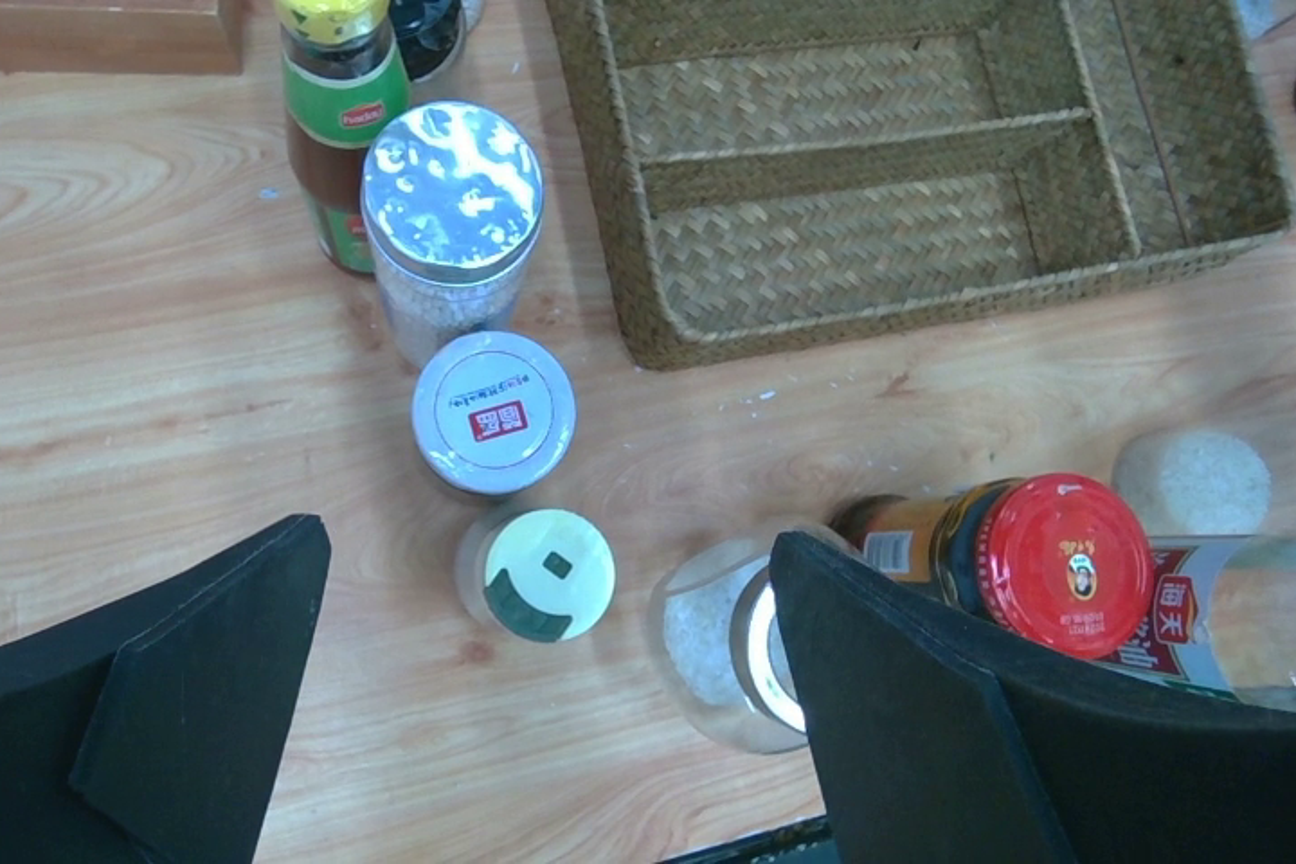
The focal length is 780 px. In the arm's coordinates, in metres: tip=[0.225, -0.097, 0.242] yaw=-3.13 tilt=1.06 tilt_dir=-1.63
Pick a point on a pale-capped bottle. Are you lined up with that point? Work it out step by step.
Pale-capped bottle: pixel (546, 576)
Going straight down, the gripper lands at: (498, 556)
Offset right in the image ≈ 0.017 m
Offset up in the image ≈ -0.006 m
Image right, in the arm's axes = (cos(yaw), sin(yaw)) = (cos(-3.13), sin(-3.13)) = (-1.000, -0.012)
Image up, in the arm's axes = (-sin(yaw), cos(yaw)) = (0.012, -1.000)
Move = offset right * image right + offset up * image up = 0.017 * (-1.000, -0.012) + (-0.006) * (0.012, -1.000) = (-0.017, 0.006) m
Goal = tip + move = (0.225, -0.097) + (-0.017, 0.006) = (0.208, -0.091) m
Length of the move = sqrt((-0.017)^2 + 0.006^2) = 0.018 m
Lined up (within 0.02 m)? 0.018 < 0.02, so yes
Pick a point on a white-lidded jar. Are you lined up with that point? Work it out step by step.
White-lidded jar: pixel (492, 411)
Going straight down, the gripper lands at: (498, 556)
Offset right in the image ≈ -0.003 m
Offset up in the image ≈ 0.054 m
Image right, in the arm's axes = (cos(yaw), sin(yaw)) = (cos(-3.13), sin(-3.13)) = (-1.000, -0.012)
Image up, in the arm's axes = (-sin(yaw), cos(yaw)) = (0.012, -1.000)
Move = offset right * image right + offset up * image up = -0.003 * (-1.000, -0.012) + 0.054 * (0.012, -1.000) = (0.004, -0.054) m
Goal = tip + move = (0.225, -0.097) + (0.004, -0.054) = (0.229, -0.151) m
Length of the move = sqrt(0.004^2 + (-0.054)^2) = 0.054 m
Lined up (within 0.02 m)? 0.054 >= 0.02, so no
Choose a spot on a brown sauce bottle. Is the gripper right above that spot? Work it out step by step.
Brown sauce bottle: pixel (337, 126)
Going straight down, the gripper lands at: (498, 556)
Offset right in the image ≈ -0.059 m
Offset up in the image ≈ 0.135 m
Image right, in the arm's axes = (cos(yaw), sin(yaw)) = (cos(-3.13), sin(-3.13)) = (-1.000, -0.012)
Image up, in the arm's axes = (-sin(yaw), cos(yaw)) = (0.012, -1.000)
Move = offset right * image right + offset up * image up = -0.059 * (-1.000, -0.012) + 0.135 * (0.012, -1.000) = (0.061, -0.134) m
Goal = tip + move = (0.225, -0.097) + (0.061, -0.134) = (0.286, -0.231) m
Length of the move = sqrt(0.061^2 + (-0.134)^2) = 0.147 m
Lined up (within 0.02 m)? 0.147 >= 0.02, so no
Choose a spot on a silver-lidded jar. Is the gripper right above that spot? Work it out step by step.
Silver-lidded jar: pixel (452, 189)
Going straight down, the gripper lands at: (498, 556)
Offset right in the image ≈ -0.022 m
Offset up in the image ≈ 0.110 m
Image right, in the arm's axes = (cos(yaw), sin(yaw)) = (cos(-3.13), sin(-3.13)) = (-1.000, -0.012)
Image up, in the arm's axes = (-sin(yaw), cos(yaw)) = (0.012, -1.000)
Move = offset right * image right + offset up * image up = -0.022 * (-1.000, -0.012) + 0.110 * (0.012, -1.000) = (0.023, -0.110) m
Goal = tip + move = (0.225, -0.097) + (0.023, -0.110) = (0.248, -0.207) m
Length of the move = sqrt(0.023^2 + (-0.110)^2) = 0.112 m
Lined up (within 0.02 m)? 0.112 >= 0.02, so no
